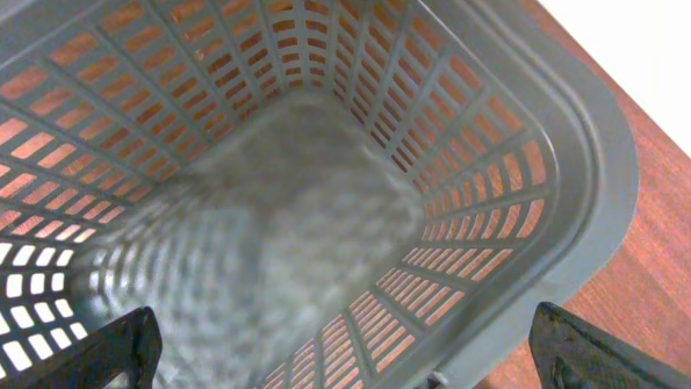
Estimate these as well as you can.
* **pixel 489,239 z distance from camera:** 25 cm
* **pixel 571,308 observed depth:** 44 cm
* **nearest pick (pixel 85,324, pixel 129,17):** Pixel 129,17
